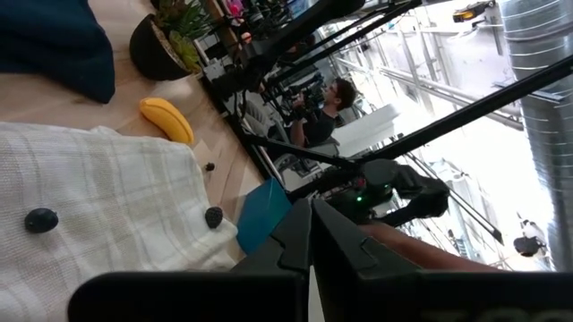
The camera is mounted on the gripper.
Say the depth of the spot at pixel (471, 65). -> 3.35 meters
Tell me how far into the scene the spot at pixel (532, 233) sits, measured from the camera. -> 3.23 meters
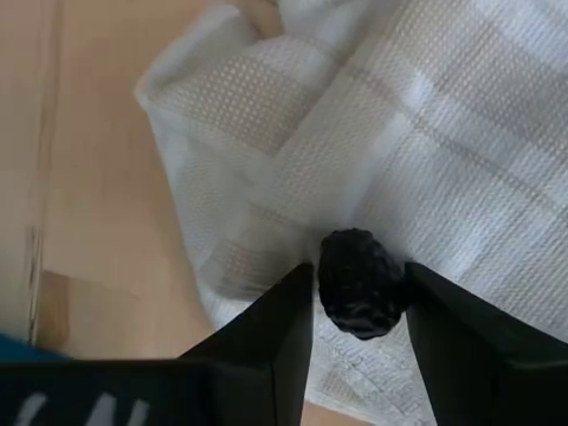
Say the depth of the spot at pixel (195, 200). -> 0.11 meters
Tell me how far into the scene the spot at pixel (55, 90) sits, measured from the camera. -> 0.14 meters
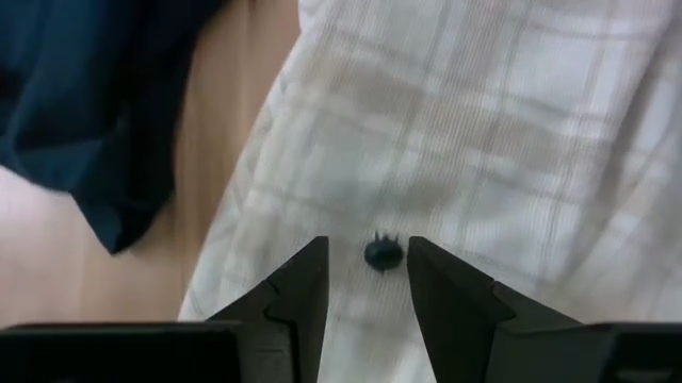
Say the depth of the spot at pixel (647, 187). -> 0.15 meters
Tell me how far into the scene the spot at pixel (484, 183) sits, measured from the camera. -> 0.15 meters
